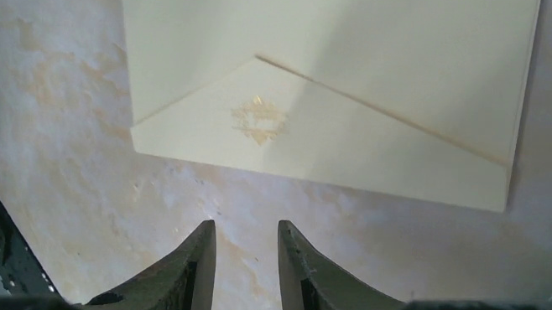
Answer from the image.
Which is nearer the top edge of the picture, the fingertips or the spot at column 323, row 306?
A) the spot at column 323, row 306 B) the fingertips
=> B
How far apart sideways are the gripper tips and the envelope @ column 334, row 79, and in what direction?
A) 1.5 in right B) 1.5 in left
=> A
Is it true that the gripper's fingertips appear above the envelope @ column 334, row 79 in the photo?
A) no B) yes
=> A
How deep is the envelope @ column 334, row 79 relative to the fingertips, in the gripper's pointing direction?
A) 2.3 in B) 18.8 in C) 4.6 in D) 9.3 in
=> A
